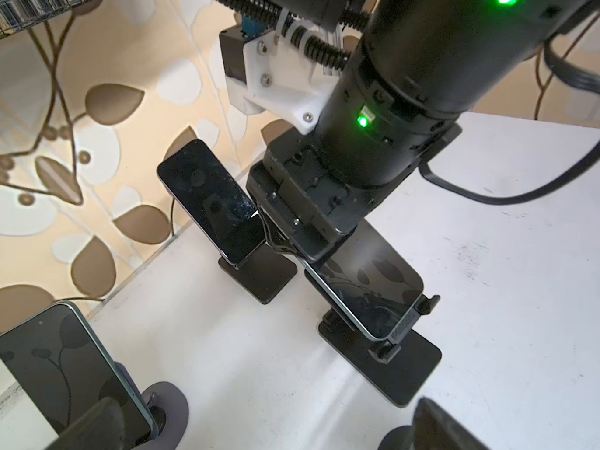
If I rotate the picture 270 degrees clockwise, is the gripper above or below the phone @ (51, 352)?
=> Above
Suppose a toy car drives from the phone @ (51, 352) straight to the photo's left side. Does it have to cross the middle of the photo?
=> No
